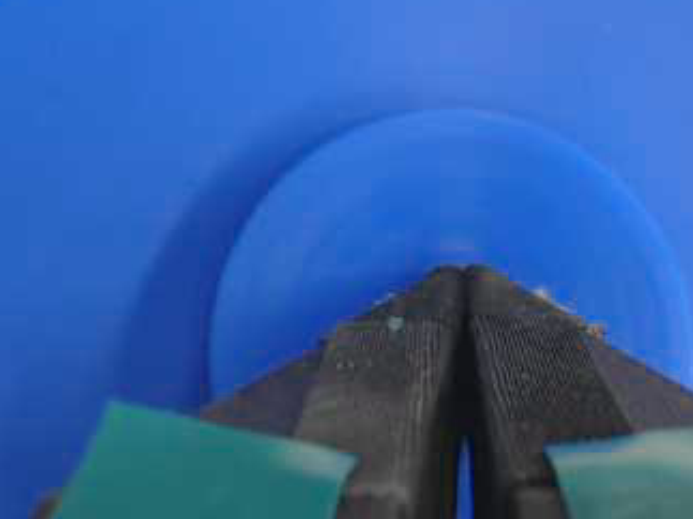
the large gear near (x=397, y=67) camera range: 16.4 centimeters
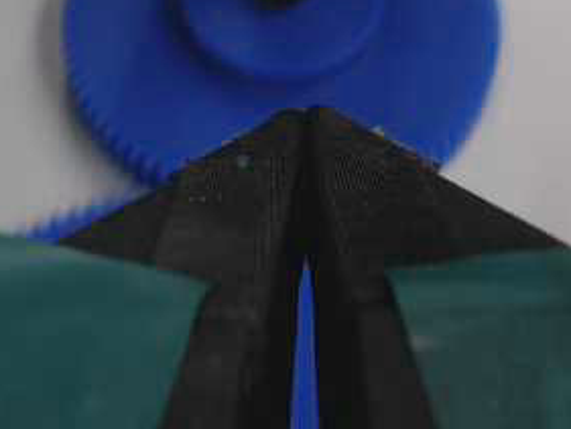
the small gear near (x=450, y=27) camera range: 35.8 centimeters
